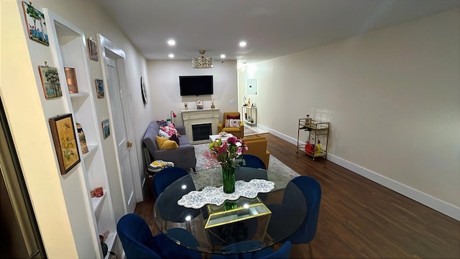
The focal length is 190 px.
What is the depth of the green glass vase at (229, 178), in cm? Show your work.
Edges: (228, 165), (229, 193)
Actual size ≈ 27.1 cm
Size in the image = √((229 - 228)² + (193 - 165)²) = 28 px
Distance = focal length · actual size / size in the image = 190 · 27.1 / 28 = 183.9 cm
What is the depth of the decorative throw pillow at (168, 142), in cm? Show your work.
Edges: (156, 142), (179, 147)
Actual size ≈ 41.6 cm
Size in the image = √((179 - 156)² + (147 - 142)²) = 24 px
Distance = focal length · actual size / size in the image = 190 · 41.6 / 24 = 329.3 cm
